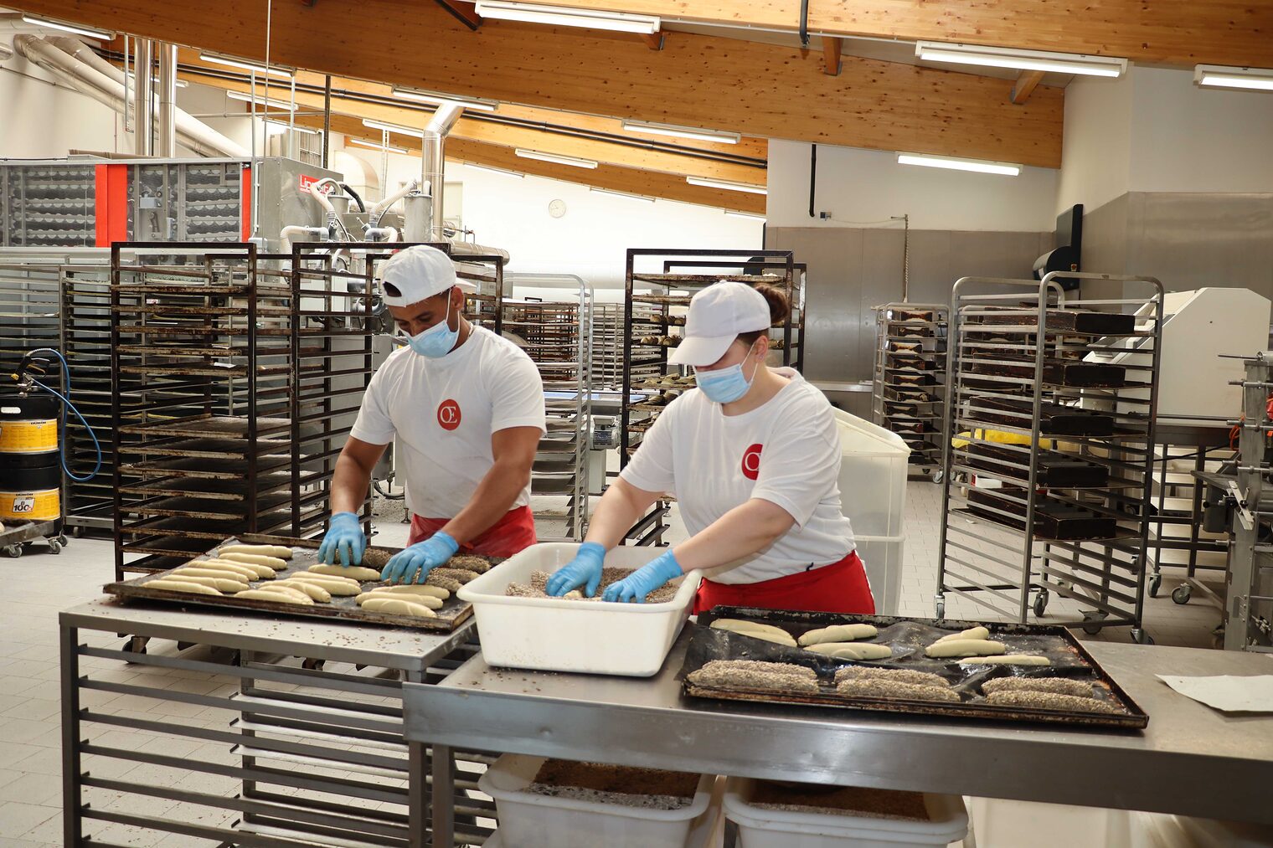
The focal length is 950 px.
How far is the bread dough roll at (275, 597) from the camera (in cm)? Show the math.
Endpoints: (235, 594), (311, 598)
Actual size ≈ 16.5 cm
Size in pixels = √((311 − 235)² + (598 − 594)²) = 76 px
Distance from the camera = focal length × actual size ÷ size in pixels = 950 × 16.5 ÷ 76 = 206.2 cm
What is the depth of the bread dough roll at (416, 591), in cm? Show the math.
Endpoints: (374, 587), (449, 595)
Actual size ≈ 17.3 cm
Size in pixels = √((449 − 374)² + (595 − 587)²) = 75 px
Distance from the camera = focal length × actual size ÷ size in pixels = 950 × 17.3 ÷ 75 = 219.1 cm
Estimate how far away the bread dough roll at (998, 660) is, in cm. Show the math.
Endpoints: (958, 660), (1050, 660)
Actual size ≈ 16.8 cm
Size in pixels = 1050 − 958 = 92 px
Distance from the camera = focal length × actual size ÷ size in pixels = 950 × 16.8 ÷ 92 = 173.5 cm
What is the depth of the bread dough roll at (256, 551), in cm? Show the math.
Endpoints: (220, 548), (292, 555)
Actual size ≈ 19.3 cm
Size in pixels = √((292 − 220)² + (555 − 548)²) = 72 px
Distance from the camera = focal length × actual size ÷ size in pixels = 950 × 19.3 ÷ 72 = 254.7 cm
